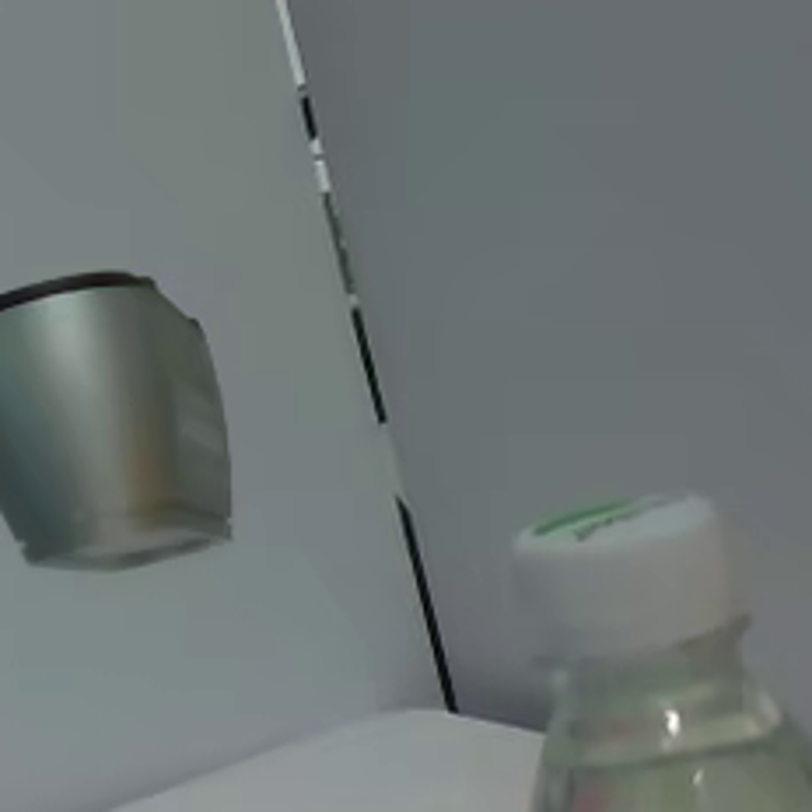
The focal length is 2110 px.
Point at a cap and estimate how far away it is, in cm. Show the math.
Position in the image: (621, 579)
Endpoints: (524, 598), (733, 556)
Size in pixels = √((733 − 524)² + (598 − 556)²) = 213 px
True size ≈ 3.2 cm
Distance from the camera = focal length × true size ÷ size in pixels = 2110 × 3.2 ÷ 213 = 31.7 cm
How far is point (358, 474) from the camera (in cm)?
92.8
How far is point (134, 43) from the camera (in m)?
0.897
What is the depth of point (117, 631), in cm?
88.6
